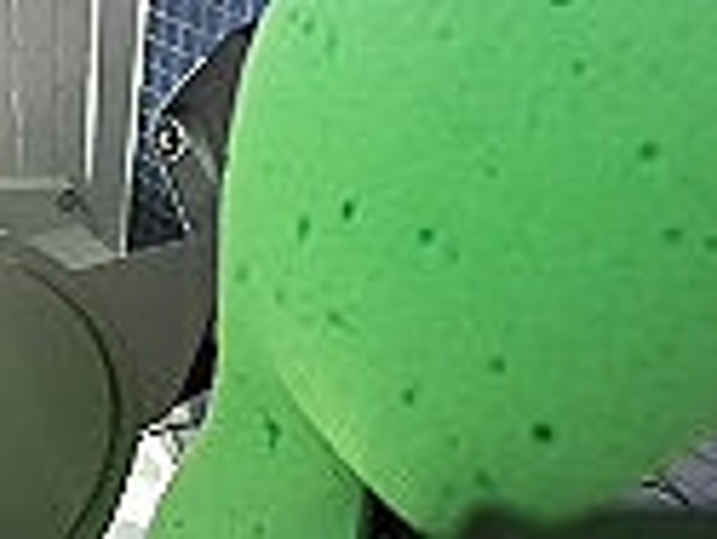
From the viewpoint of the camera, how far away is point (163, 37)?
101.2 cm

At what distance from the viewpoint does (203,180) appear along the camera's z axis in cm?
67.0

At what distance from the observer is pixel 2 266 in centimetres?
16.4

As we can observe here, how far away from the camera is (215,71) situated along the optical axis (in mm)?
621

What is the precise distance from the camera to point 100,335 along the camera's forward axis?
0.581 feet

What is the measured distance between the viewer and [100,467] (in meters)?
0.17

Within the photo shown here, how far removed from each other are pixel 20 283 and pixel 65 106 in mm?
1001

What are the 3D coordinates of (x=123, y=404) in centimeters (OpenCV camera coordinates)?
(-8.6, 4.9, 17.7)

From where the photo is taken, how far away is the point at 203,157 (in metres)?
0.66

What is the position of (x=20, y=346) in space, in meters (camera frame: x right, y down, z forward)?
(-0.114, 0.026, 0.161)

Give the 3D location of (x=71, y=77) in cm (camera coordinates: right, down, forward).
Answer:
(-57.5, -38.6, 97.3)

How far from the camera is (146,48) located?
1046mm

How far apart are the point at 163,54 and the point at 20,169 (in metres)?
0.37

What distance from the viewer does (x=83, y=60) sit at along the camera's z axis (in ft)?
3.20

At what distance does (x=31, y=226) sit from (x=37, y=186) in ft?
0.27
